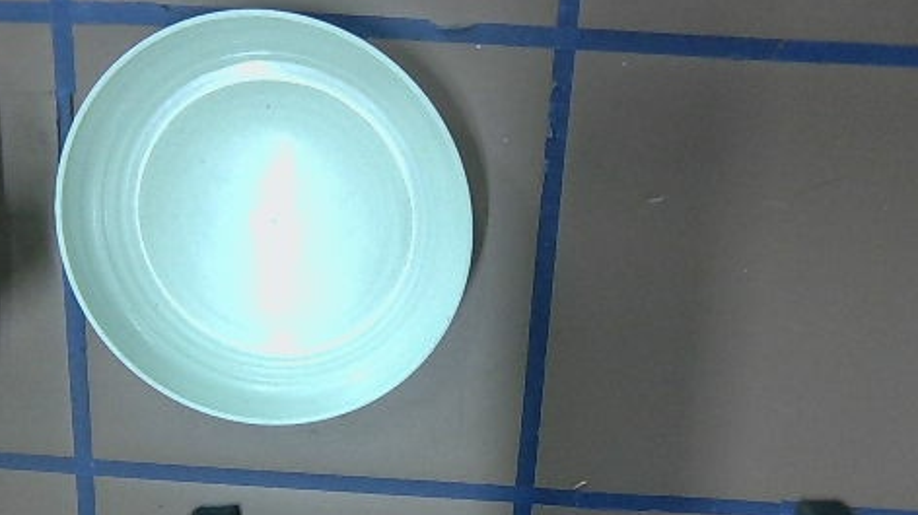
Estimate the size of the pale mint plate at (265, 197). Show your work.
True span ≈ 19.7 cm
Opposite edges: (57, 216), (471, 216)
Span in the image = 471 - 57 = 414 px
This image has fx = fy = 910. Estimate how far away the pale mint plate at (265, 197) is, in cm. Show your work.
Depth = focal length × true span / span in the image = 910 × 19.7 / 414 = 43.3 cm
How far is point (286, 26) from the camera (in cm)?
40.7
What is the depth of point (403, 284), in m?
0.45
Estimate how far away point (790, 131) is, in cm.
43.4
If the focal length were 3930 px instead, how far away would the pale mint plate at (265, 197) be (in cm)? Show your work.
Depth = focal length × true span / span in the image = 3930 × 19.7 / 414 = 187.0 cm
